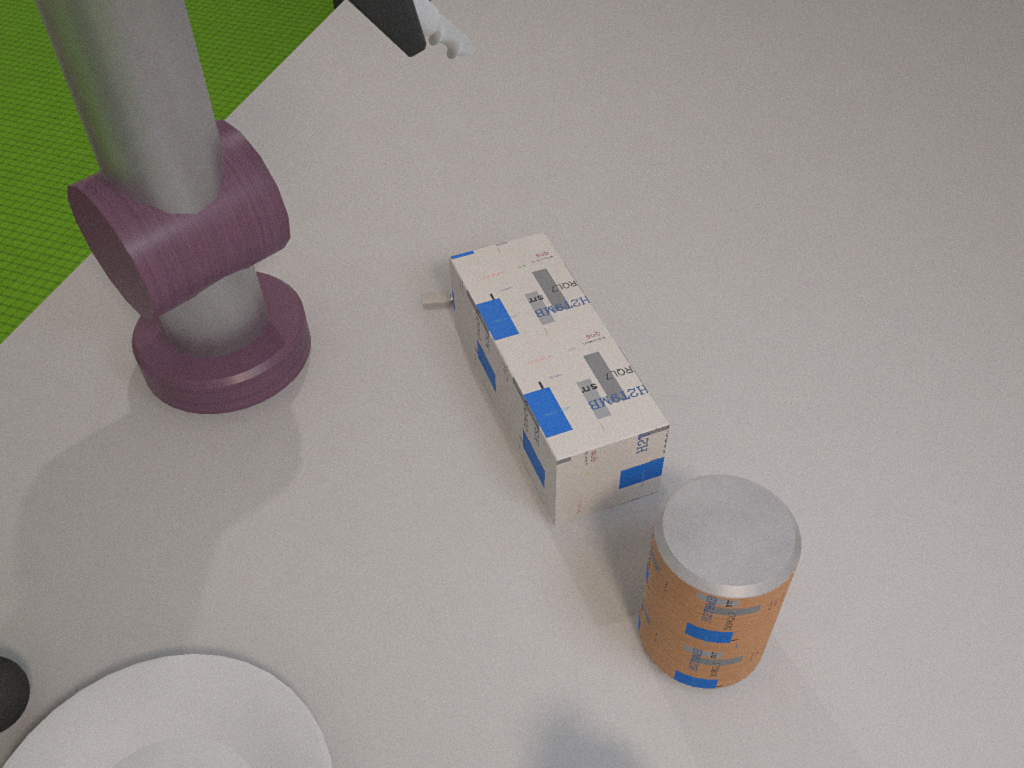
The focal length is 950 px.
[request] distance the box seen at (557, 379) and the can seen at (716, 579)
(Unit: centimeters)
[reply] approx 18.7 centimetres
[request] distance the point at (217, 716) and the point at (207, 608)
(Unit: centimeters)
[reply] approx 7.6 centimetres
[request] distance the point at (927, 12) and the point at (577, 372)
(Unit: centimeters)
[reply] approx 74.5 centimetres
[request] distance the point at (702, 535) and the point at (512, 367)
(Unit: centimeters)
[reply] approx 18.6 centimetres
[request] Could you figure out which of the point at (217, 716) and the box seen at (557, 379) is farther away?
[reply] Looks like the box seen at (557, 379).
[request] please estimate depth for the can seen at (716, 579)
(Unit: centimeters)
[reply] It's about 45.9 centimetres away.
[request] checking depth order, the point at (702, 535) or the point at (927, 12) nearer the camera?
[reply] The point at (702, 535) is nearer the lens.
